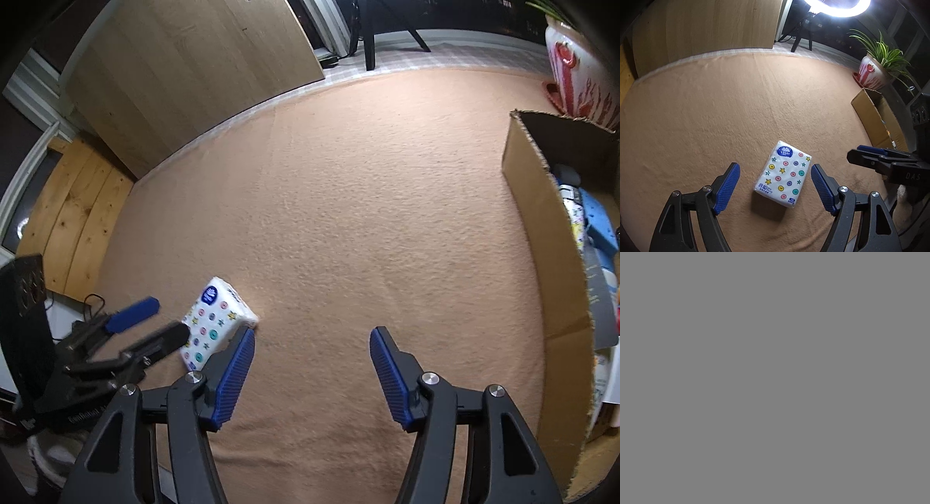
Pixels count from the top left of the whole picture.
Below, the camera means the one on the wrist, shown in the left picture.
**Compute the depth of the spot at pixel (151,202) in camera coordinates. Round it. Write numbers in words.**
Fifteen inches

**The spot at pixel (294,148): more than 5.8 inches from the lens or not?**
Yes

**Order the spot at pixel (216,219) and the spot at pixel (445,441) by distance to the camera: which is closest?**
The spot at pixel (445,441)

**Of the spot at pixel (162,166) and the spot at pixel (468,272), is the latter farther from the camera?**
No

